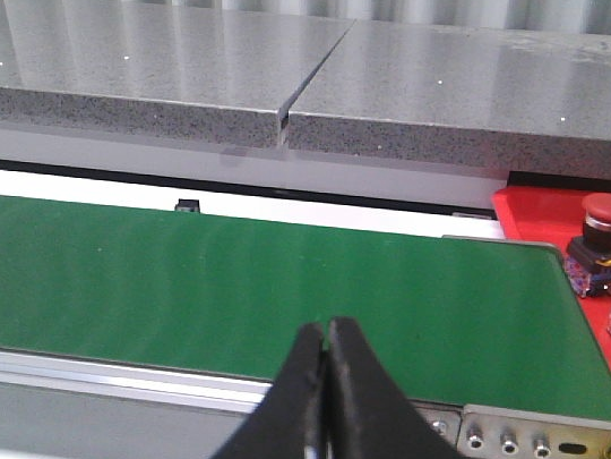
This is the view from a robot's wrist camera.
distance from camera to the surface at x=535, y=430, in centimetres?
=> Approximately 24 cm
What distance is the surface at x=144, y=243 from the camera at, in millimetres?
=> Approximately 361 mm
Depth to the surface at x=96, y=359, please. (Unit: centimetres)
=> Approximately 27 cm
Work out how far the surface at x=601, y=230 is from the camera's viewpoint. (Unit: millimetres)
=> Approximately 407 mm
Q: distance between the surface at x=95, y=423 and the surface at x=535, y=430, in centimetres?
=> Approximately 21 cm
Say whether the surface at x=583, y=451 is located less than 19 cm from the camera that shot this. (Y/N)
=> N
